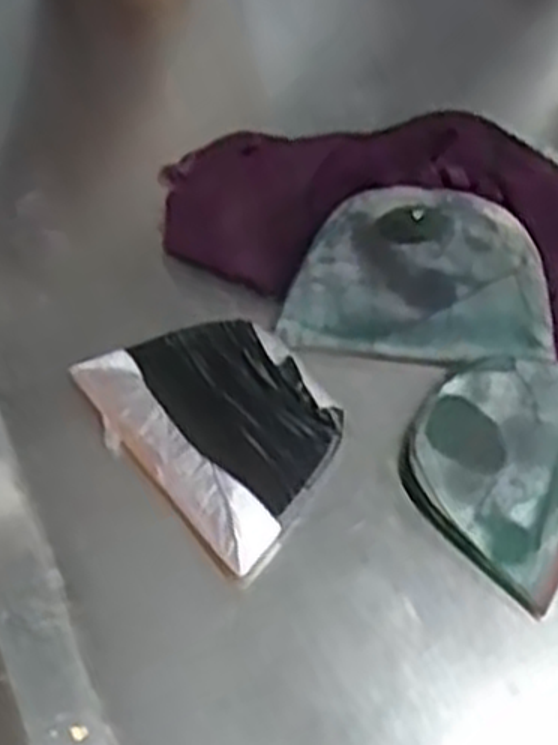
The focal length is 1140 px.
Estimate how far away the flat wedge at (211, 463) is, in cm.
35.6
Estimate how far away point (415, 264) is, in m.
0.366
